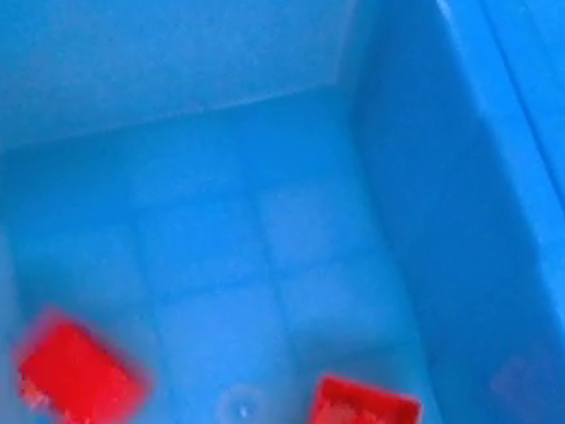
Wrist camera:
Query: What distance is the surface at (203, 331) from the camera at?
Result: 0.285 m
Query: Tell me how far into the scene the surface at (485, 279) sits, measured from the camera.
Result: 0.218 m
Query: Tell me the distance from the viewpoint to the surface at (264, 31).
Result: 0.270 m
